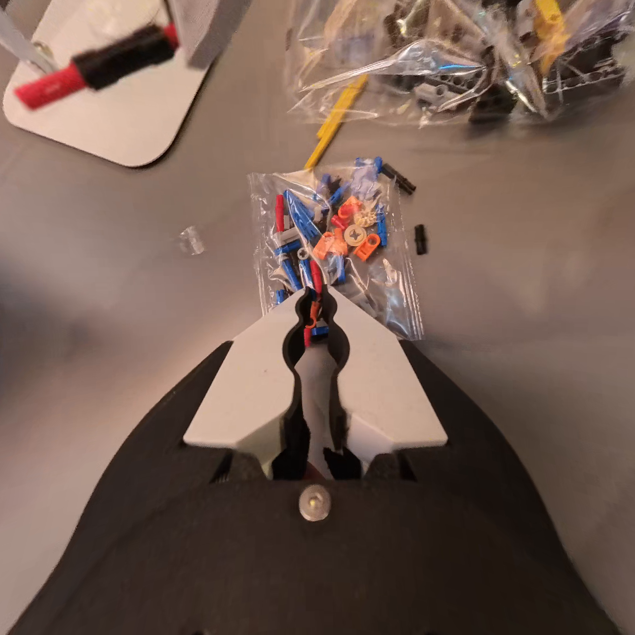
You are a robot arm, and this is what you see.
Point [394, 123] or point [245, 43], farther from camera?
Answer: Point [245, 43]
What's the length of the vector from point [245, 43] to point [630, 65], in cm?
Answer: 23.0 cm
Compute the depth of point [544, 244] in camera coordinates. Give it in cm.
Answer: 14.0 cm
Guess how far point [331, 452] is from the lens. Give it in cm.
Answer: 14.6 cm
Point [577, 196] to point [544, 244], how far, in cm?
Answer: 3.1 cm
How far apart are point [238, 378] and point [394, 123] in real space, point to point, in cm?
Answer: 17.4 cm
